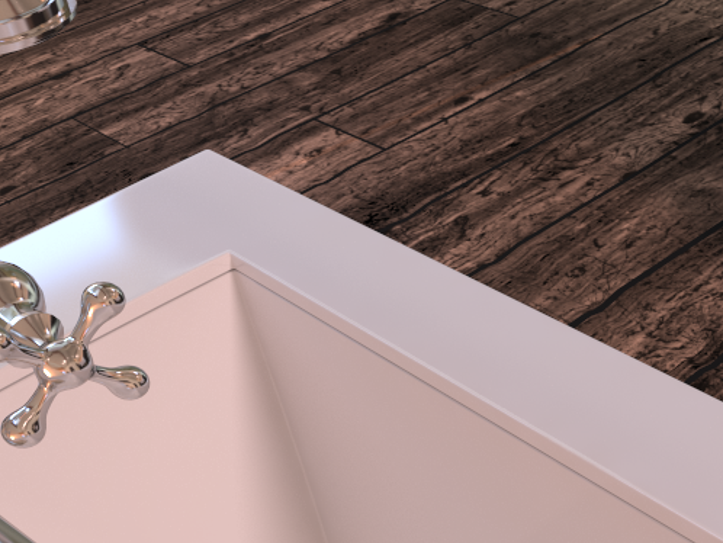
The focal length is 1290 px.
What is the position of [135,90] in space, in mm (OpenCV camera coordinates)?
(-481, -386, 2764)

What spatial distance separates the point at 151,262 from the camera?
3.07ft

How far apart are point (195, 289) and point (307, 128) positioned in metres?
1.62

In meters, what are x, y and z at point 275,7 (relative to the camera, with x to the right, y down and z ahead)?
(-0.20, -0.63, 3.06)

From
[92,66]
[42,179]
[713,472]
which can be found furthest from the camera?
[92,66]

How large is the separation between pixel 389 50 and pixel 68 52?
29.8 inches

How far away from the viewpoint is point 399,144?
2.43 metres

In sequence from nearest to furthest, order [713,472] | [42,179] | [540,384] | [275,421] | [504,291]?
[713,472] → [540,384] → [275,421] → [504,291] → [42,179]

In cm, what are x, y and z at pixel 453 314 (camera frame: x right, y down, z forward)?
(6, 3, 84)

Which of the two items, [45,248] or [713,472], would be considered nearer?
[713,472]

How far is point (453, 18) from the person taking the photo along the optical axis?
2.89 meters

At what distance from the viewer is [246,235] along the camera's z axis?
3.12ft

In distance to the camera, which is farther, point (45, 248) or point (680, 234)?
point (680, 234)

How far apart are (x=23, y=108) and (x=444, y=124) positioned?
92 cm

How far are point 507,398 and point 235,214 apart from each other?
30cm

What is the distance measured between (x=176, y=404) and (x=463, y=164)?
145cm

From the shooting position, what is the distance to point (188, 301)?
0.93 metres

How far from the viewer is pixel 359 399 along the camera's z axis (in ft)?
2.94

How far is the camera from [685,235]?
206cm

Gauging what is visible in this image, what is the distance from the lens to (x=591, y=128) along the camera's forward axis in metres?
2.39

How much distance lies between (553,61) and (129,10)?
1.11 metres

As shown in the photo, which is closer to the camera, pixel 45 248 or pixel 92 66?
pixel 45 248

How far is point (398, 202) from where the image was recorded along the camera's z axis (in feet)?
7.39
